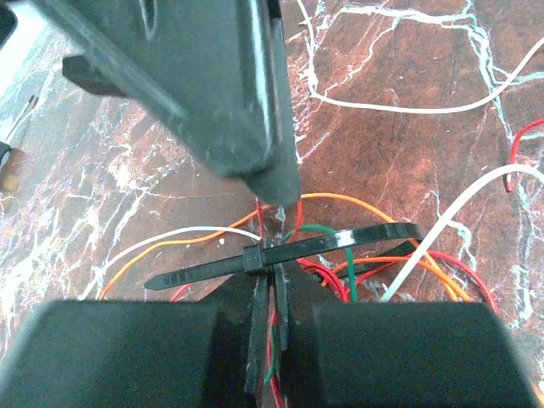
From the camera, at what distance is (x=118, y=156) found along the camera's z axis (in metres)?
0.27

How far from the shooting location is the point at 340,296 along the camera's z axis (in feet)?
0.46

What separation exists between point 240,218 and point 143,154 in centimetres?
11.8

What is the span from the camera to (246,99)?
62 mm

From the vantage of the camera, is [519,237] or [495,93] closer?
[519,237]

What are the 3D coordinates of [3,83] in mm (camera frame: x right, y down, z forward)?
(-410, -185, 501)

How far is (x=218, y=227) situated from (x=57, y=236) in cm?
16.5

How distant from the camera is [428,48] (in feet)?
0.57

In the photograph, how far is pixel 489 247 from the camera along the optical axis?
12.7 cm

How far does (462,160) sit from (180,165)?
172 mm

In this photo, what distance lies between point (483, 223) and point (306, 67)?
0.14m

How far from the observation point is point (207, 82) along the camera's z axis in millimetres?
63

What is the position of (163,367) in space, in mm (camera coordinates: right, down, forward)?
(-10, 15, 30)

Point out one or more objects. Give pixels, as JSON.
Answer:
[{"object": "black zip tie", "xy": [340, 240]}, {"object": "wires", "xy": [399, 259]}]

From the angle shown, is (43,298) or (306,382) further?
(43,298)

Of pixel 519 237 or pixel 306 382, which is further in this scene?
pixel 519 237

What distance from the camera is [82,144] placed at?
0.31 meters

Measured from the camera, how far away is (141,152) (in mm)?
260
